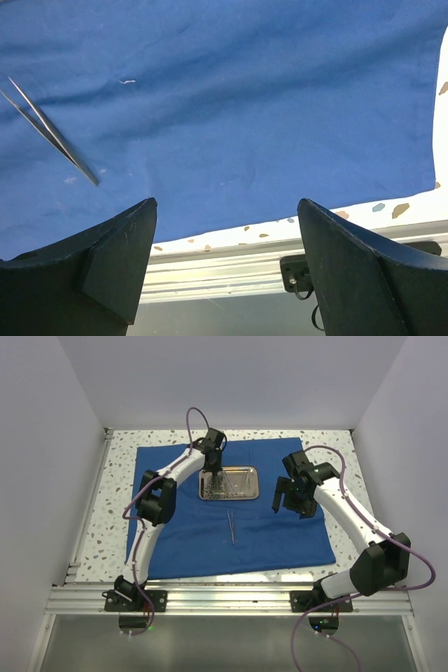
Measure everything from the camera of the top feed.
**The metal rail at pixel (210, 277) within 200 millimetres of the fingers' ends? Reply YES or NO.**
NO.

